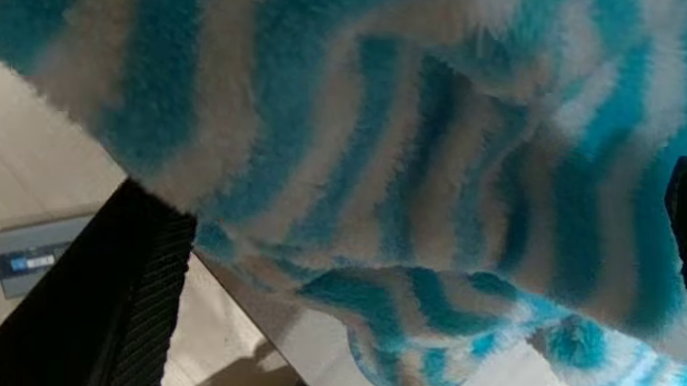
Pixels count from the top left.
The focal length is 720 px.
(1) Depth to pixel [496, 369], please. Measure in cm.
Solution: approx. 24.6 centimetres
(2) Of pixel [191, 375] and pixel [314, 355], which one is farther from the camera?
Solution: pixel [191, 375]
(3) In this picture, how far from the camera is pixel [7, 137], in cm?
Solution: approx. 94.3 centimetres
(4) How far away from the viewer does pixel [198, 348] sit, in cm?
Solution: approx. 98.8 centimetres
